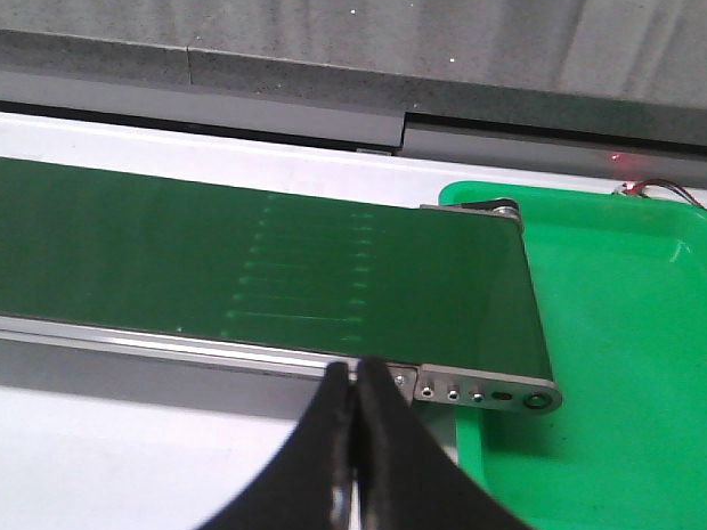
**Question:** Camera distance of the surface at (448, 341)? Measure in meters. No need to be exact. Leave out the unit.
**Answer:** 0.33

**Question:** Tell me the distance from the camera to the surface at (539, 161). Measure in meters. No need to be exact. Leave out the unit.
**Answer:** 0.60

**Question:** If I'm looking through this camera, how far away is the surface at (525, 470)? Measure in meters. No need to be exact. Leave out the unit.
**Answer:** 0.35

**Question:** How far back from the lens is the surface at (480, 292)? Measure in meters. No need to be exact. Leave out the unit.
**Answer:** 0.36

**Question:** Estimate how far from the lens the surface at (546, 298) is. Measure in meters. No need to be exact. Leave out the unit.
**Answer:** 0.46

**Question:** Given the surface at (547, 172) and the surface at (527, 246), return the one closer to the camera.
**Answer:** surface at (527, 246)

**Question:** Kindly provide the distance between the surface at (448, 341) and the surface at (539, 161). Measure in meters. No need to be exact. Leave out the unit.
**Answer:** 0.34

